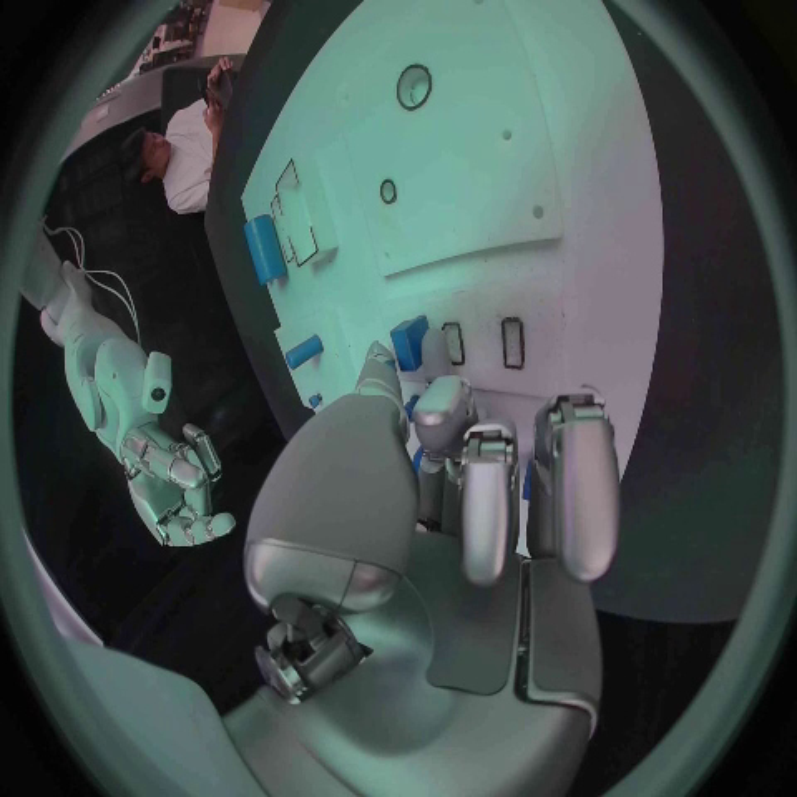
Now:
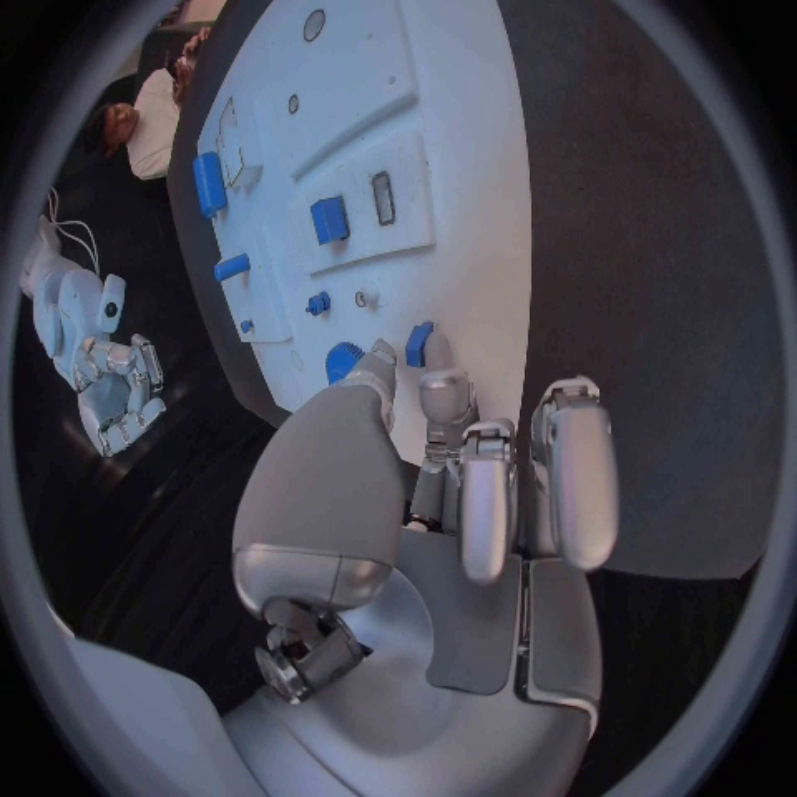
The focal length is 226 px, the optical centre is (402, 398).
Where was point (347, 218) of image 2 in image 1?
[464, 347]
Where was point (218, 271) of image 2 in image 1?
[286, 355]
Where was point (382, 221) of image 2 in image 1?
[508, 364]
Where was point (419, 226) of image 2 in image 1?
[550, 381]
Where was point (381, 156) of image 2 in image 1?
[514, 299]
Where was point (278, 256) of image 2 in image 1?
[358, 347]
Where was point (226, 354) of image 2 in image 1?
[278, 403]
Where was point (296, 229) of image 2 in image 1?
[389, 333]
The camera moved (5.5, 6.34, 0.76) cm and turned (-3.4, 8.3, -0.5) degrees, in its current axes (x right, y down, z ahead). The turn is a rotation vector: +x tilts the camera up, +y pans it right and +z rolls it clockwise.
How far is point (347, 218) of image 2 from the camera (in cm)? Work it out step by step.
In image 1: (464, 347)
Lens distortion: too large to triangulate
Depth by eye ≈ 12.9 cm
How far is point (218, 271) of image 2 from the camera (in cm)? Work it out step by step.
In image 1: (286, 355)
Lens distortion: too large to triangulate
Depth by eye ≈ 17.4 cm
